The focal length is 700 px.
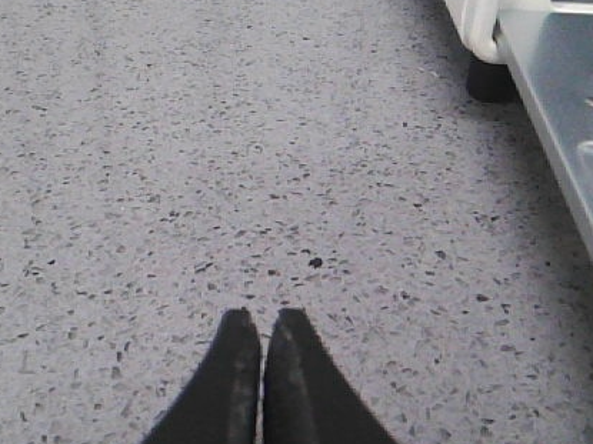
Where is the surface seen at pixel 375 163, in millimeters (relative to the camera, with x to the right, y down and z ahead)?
(27, -20, 238)

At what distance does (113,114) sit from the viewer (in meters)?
0.26

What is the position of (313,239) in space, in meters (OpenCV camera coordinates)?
(0.005, 0.005, 0.207)

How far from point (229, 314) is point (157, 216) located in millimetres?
110

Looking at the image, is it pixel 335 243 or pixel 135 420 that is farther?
pixel 335 243

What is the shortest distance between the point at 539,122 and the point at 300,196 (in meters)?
0.07

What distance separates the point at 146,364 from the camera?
0.17 meters

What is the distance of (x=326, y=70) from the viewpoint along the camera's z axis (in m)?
0.29

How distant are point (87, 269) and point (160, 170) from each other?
0.161ft

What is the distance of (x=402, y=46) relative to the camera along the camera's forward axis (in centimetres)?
31.0

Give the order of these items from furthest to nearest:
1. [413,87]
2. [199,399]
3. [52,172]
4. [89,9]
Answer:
[89,9] > [413,87] > [52,172] > [199,399]

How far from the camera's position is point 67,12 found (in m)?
0.33

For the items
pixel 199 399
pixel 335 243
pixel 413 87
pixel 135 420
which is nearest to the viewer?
pixel 199 399

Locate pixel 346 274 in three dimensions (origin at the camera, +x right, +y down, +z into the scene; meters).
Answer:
(0.014, 0.014, 0.196)

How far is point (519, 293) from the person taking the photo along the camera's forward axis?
19.3 centimetres

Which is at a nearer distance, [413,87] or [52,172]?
[52,172]

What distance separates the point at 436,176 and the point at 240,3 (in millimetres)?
161

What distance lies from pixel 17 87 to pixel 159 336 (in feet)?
0.47

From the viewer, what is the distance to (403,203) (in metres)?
0.22

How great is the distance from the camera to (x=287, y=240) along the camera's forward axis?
0.676 ft

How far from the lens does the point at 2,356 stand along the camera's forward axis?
17.0cm

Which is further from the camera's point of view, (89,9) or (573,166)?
(89,9)

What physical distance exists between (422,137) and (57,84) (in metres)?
0.14
